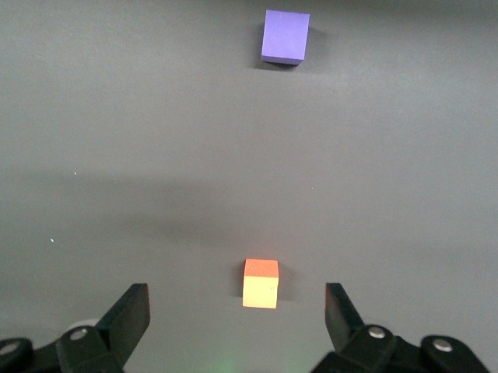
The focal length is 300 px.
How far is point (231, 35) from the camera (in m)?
0.469
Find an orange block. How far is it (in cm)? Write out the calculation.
Pixel: (260, 271)
Opposite edges: (259, 307), (262, 259)
Apparent span = sqrt((262 - 259)^2 + (307 - 259)^2) = 48 px
Physical span: about 8.3 cm
Depth = focal length * physical span / apparent span = 300 * 8.3 / 48 = 51.9 cm
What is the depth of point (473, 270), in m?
0.553
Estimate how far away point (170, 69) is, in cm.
48.6
